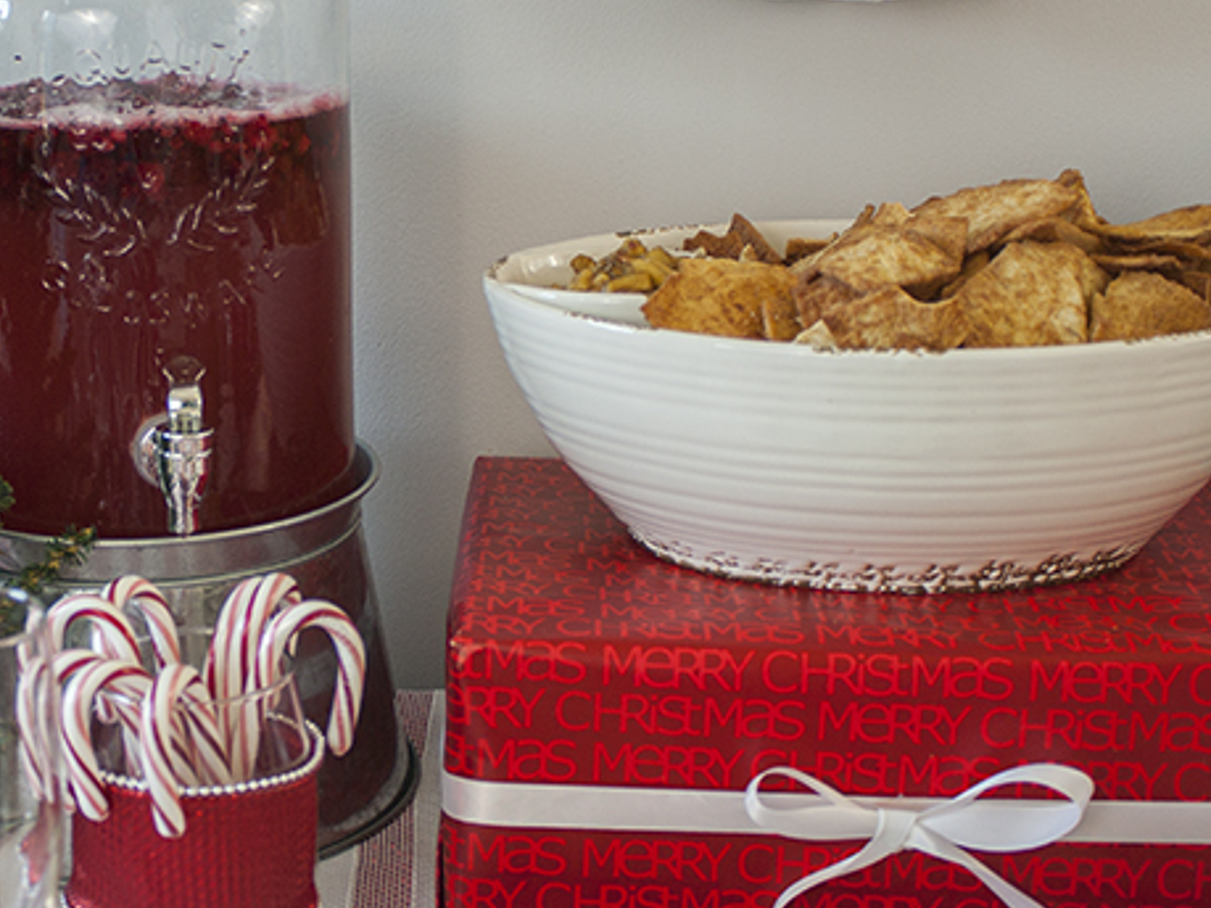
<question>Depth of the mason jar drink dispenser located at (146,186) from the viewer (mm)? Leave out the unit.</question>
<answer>1096</answer>
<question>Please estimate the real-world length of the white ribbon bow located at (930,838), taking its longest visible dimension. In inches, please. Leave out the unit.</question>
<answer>4.9</answer>
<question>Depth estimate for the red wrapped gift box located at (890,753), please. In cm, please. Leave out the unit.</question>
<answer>104.8</answer>
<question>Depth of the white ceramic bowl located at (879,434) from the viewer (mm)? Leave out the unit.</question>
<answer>1045</answer>
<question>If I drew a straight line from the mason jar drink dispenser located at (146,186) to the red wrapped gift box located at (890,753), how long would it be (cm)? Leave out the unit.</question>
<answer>36.5</answer>
